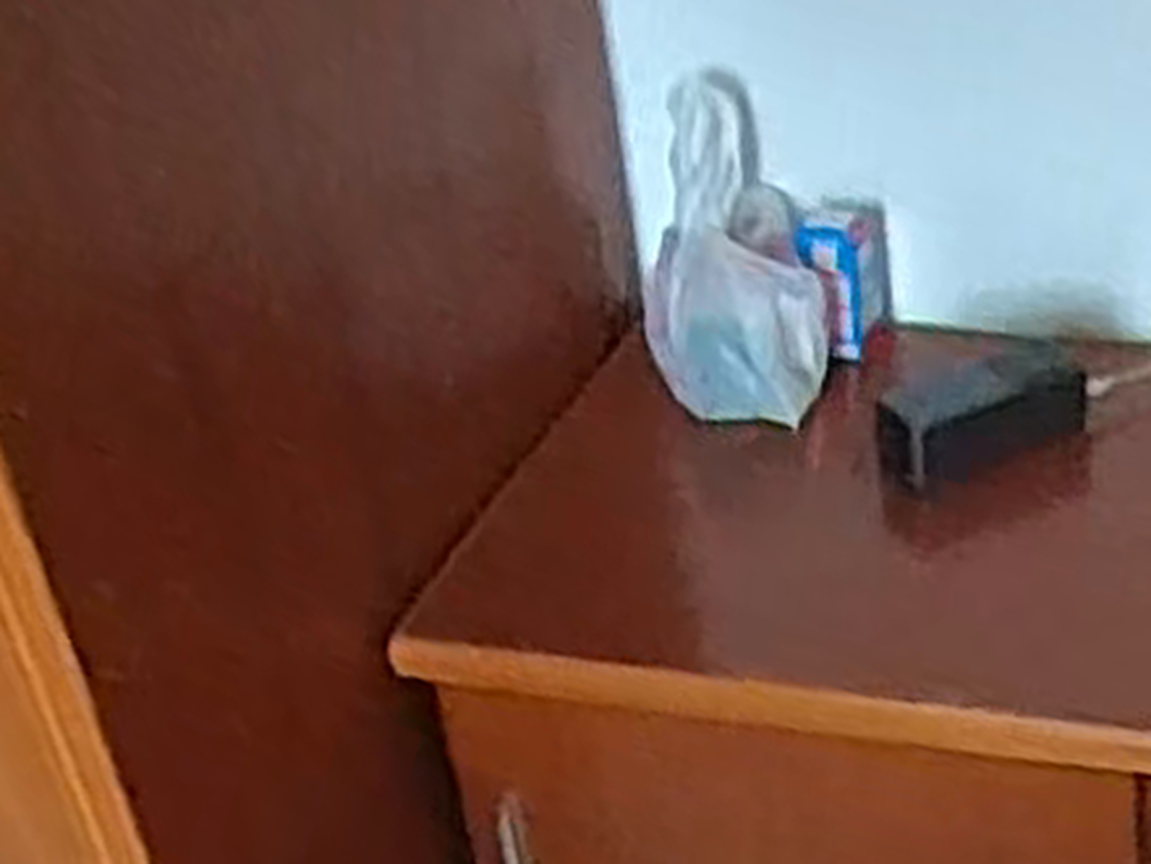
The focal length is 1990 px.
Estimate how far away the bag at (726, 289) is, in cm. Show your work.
Opposite edges: (721, 69), (721, 424)
Real size ≈ 23.4 cm
Size in pixels = 424 − 69 = 355 px
Distance = focal length × real size / size in pixels = 1990 × 23.4 / 355 = 131.2 cm
